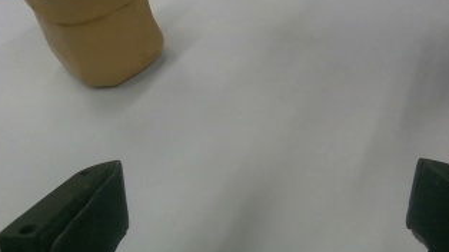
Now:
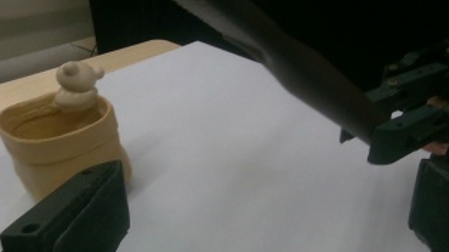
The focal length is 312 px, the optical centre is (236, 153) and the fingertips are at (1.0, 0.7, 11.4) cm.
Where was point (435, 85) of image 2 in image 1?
out of view
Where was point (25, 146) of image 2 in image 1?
[50, 1]
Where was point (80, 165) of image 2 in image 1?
[112, 26]
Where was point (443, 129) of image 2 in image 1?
out of view
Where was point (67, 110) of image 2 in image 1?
out of view
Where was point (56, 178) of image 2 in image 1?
[90, 41]
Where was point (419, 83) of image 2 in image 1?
out of view
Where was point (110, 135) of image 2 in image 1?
out of view
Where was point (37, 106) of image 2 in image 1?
out of view
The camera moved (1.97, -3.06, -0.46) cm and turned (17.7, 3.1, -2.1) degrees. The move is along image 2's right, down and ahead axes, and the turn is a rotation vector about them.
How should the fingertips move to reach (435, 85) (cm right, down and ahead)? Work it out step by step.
Same point in image 1: out of view, so can't triangulate
Estimated depth ≈ 20.1 cm
Right of the camera ≈ 13.0 cm
Down from the camera ≈ -4.5 cm
Offset = (right, down, depth) − fingertips = (13.0, -4.5, 20.1) − (1.0, 0.7, 11.4) = (12.0, -5.2, 8.7) cm
Between the fingers? no
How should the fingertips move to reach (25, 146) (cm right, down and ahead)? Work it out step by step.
Same point in image 1: (50, 1)
Lens distortion: small
Without the rotation = (50, 1) rotated by (-17.7, -3.1, 2.1) degrees = (50, 98)
Disparity in y = 98 − 146 = -48 px
Pixels from centre = 98 − 153 = -55 px
Depth = (focal length × move down − pixels from centre × move ahead) / disparity = (312 × (-3.06) − (-55) × (-0.46)) / (-48) = (-954.72 − 25.3) / (-48) = -980.02 / (-48) = 20.4 cm
Right of the camera ≈ -14.0 cm
Down from the camera ≈ -0.4 cm
Offset = (right, down, depth) − fingertips = (-14.0, -0.4, 20.4) − (1.0, 0.7, 11.4) = (-15.0, -1.1, 9.0) cm
Between the fingers? no
